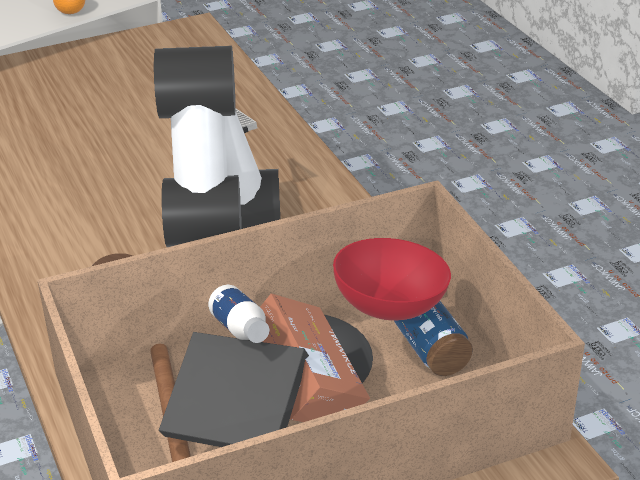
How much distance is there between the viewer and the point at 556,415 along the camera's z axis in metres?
1.544

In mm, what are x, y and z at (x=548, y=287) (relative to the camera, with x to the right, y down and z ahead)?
(538, 112, 2820)

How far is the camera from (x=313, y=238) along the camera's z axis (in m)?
1.738

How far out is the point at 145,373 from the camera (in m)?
1.698

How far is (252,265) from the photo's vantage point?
172.1cm

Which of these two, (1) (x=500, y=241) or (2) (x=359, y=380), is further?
(1) (x=500, y=241)

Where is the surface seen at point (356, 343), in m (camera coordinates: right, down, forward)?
(0.052, 0.148, 1.717)

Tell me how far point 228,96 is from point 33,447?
107.8 centimetres

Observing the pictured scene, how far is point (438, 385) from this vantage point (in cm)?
142.8

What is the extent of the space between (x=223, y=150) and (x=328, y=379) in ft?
1.273

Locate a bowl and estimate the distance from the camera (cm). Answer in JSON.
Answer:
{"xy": [391, 277], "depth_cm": 173.9}

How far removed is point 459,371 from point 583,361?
997 mm

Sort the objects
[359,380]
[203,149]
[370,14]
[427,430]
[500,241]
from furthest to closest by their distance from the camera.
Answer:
[370,14] → [500,241] → [203,149] → [359,380] → [427,430]

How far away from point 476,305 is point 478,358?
78mm

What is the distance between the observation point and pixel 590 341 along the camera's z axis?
8.738 ft

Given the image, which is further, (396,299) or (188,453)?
(396,299)

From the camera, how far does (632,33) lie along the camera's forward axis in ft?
10.988

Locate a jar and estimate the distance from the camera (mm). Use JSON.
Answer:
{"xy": [438, 340], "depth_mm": 1648}

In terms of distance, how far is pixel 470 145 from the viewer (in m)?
3.332
